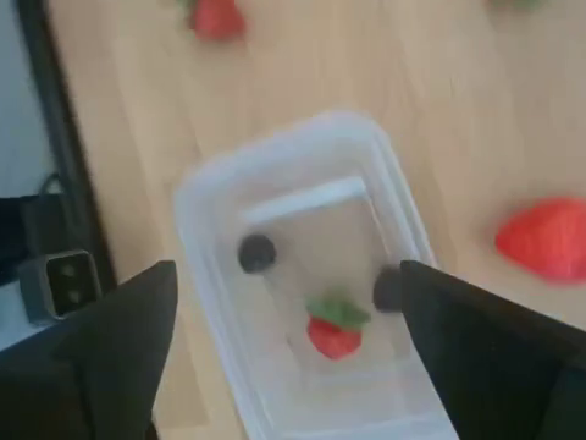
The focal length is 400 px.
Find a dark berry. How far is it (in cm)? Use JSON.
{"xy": [255, 249], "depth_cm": 25.3}
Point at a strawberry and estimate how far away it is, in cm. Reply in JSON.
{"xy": [556, 238], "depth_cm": 17.8}
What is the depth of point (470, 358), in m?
0.077
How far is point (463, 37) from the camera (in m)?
0.213
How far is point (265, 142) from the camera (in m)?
0.249
